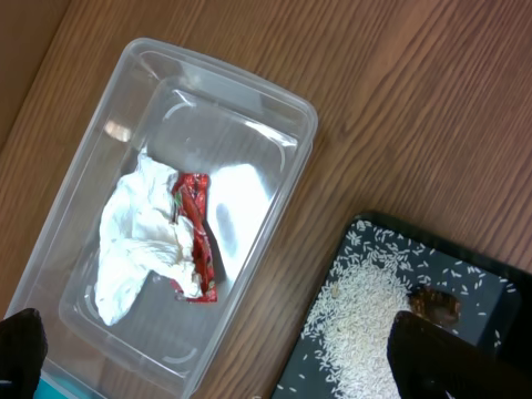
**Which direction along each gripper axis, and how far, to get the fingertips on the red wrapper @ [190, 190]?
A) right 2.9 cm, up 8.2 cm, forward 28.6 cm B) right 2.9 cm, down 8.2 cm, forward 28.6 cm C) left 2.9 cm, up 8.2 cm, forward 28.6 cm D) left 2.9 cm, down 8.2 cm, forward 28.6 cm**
D

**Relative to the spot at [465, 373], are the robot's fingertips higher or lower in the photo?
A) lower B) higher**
B

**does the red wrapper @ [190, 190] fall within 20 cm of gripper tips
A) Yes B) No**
B

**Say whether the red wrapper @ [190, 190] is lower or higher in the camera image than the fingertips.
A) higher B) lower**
A

